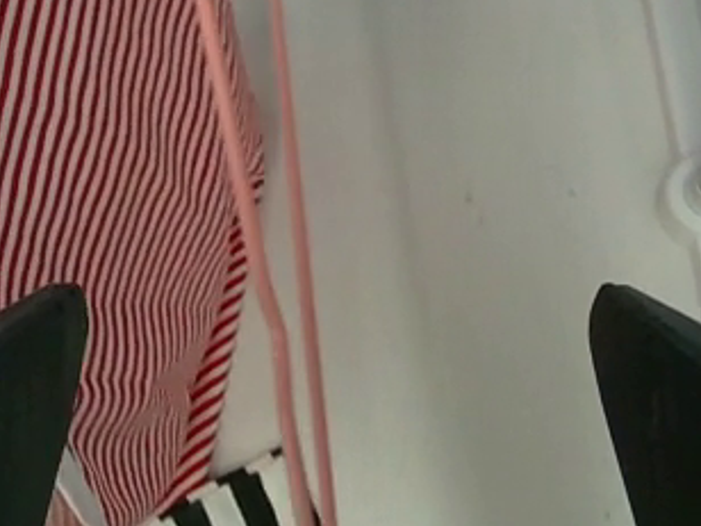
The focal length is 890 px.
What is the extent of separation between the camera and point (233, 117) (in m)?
0.492

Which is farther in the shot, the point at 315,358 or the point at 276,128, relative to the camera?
the point at 276,128

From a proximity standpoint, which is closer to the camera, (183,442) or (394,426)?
(183,442)

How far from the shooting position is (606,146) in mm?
583

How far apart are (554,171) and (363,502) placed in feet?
0.793

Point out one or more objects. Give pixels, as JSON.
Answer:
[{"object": "hanger", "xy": [237, 140]}]

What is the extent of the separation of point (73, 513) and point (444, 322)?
27.3 cm

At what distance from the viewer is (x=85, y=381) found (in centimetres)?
37.7

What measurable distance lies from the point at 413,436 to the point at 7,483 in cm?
44.7

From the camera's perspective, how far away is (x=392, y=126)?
2.018 ft

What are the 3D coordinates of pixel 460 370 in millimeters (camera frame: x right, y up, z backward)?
(68, -65, -558)

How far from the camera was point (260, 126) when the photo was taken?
631 mm

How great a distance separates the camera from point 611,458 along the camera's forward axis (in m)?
0.527

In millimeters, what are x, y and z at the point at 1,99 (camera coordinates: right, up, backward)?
(-122, 57, -307)

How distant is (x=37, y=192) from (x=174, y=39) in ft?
0.456

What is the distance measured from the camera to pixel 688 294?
1.794ft

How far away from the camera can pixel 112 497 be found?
402 mm

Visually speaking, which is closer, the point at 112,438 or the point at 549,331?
the point at 112,438
